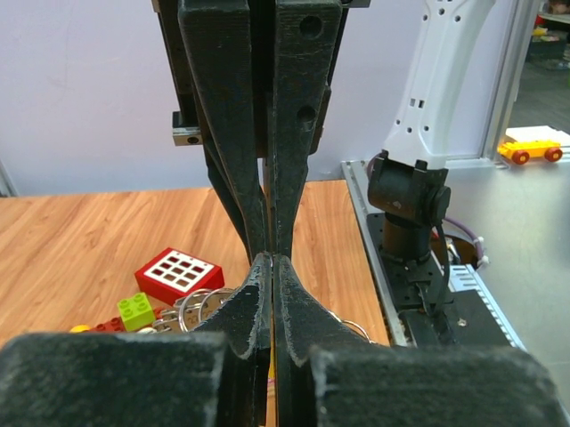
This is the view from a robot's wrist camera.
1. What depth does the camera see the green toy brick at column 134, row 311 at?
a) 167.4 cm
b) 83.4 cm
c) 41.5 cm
c
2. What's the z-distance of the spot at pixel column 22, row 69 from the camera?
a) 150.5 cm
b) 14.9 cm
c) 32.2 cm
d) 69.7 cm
d
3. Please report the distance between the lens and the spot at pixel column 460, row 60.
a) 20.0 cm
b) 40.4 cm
b
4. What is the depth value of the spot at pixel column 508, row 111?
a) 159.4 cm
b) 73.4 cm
b
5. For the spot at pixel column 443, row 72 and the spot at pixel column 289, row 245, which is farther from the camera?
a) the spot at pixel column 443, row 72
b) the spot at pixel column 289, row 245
a
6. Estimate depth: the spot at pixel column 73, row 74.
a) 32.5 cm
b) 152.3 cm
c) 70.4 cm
c
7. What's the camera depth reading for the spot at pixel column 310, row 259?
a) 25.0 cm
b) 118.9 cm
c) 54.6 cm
c
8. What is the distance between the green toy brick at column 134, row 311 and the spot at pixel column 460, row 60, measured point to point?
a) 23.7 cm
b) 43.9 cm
b
